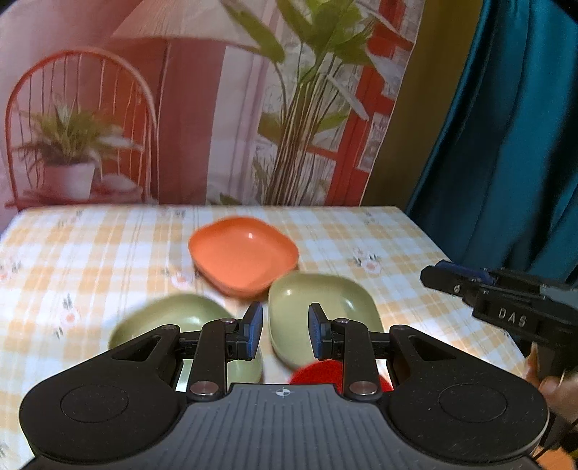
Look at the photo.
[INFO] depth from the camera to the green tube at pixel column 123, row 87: not in frame
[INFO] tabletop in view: true
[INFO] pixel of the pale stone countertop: no pale stone countertop in view
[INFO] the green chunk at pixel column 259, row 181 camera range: not visible
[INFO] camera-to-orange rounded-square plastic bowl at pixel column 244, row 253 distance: 39.2 centimeters
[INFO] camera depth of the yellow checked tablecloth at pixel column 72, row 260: 30.8 centimeters
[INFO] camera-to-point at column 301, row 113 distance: 48.0 centimeters
